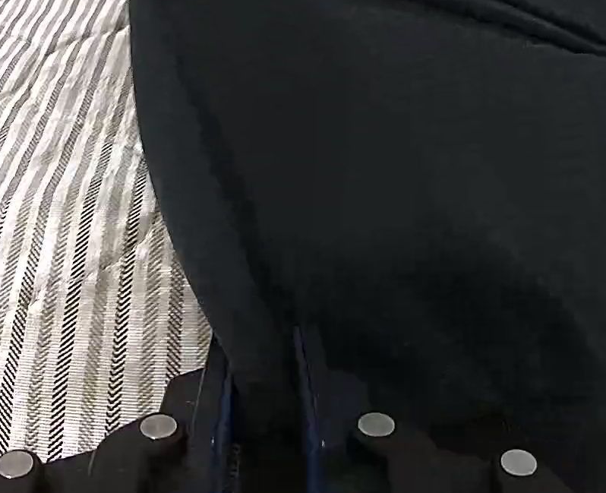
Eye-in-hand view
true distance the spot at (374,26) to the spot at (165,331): 17.4 centimeters.
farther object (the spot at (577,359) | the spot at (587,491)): The spot at (577,359).
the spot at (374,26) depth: 21.2 centimeters.
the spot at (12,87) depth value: 17.0 centimeters.
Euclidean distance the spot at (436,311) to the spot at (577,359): 5.9 centimeters.
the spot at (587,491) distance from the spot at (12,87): 27.6 centimeters.
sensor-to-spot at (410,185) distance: 16.4 centimeters.
